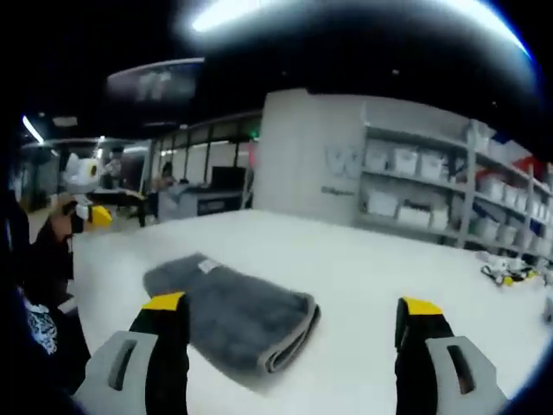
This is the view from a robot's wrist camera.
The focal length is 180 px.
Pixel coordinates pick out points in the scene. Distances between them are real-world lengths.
Between the spot at pixel [143, 284] and the spot at pixel [249, 239], what's the distance? -> 17 inches.
Give me the depth of the spot at pixel [280, 347]. -> 7 inches.
How much is the distance from the spot at pixel [225, 292] to the spot at pixel [410, 237]? -> 109 inches.
Find the depth of the towel located at [229, 316]. -> 9 inches.
What's the depth to the spot at pixel [225, 292]? -> 12 inches.
The towel located at [229, 316] and the spot at pixel [422, 111]: distance? -> 129 inches.
checking depth order, the spot at pixel [249, 239] or the spot at pixel [143, 284] nearer the camera? -> The spot at pixel [143, 284].
